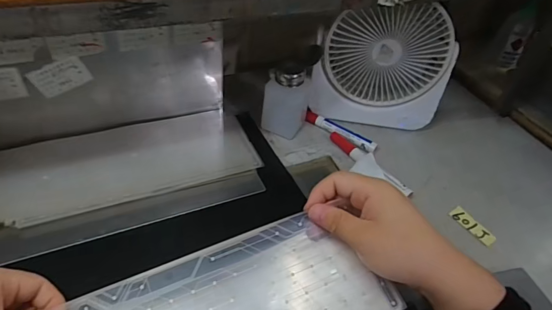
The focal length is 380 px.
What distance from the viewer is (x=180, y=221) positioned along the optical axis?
467mm

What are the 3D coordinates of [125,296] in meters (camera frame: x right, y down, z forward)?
(-0.124, 0.117, 0.310)

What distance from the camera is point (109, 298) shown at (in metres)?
0.309

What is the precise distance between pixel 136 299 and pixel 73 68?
0.286 meters

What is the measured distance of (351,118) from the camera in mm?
585

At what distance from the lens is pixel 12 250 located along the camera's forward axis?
0.379 metres

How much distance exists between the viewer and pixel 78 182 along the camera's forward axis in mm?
440

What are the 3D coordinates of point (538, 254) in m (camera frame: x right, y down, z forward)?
(0.307, 0.117, 0.439)

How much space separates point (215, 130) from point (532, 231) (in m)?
0.426

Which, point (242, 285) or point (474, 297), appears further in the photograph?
point (242, 285)

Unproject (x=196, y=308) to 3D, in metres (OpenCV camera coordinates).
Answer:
(-0.066, 0.128, 0.312)

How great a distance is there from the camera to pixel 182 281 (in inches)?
12.53

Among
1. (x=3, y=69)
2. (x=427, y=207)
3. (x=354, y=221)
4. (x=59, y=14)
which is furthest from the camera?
(x=427, y=207)

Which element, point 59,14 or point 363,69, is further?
point 363,69

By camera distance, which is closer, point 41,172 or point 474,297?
point 474,297

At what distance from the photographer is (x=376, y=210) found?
0.316m

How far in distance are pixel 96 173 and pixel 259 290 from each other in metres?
0.258

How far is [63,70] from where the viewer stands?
439mm

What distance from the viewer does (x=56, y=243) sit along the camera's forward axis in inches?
15.39

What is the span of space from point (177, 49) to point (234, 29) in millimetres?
213

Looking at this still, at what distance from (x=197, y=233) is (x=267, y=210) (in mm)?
93

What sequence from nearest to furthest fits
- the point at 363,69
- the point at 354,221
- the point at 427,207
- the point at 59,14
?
the point at 59,14 < the point at 354,221 < the point at 427,207 < the point at 363,69

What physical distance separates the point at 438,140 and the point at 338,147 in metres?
0.168
